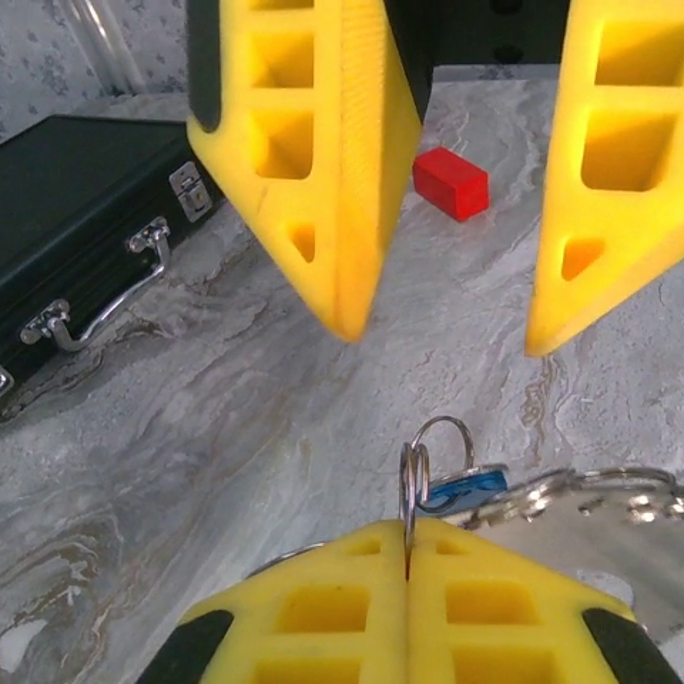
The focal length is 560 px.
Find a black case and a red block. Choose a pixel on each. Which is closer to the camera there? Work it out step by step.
Black case: pixel (57, 221), depth ≈ 36.5 cm
Red block: pixel (451, 181), depth ≈ 40.3 cm
Comparison: 36.5 < 40.3
Answer: black case
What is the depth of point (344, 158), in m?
0.08
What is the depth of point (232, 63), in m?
0.08
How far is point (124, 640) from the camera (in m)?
0.24
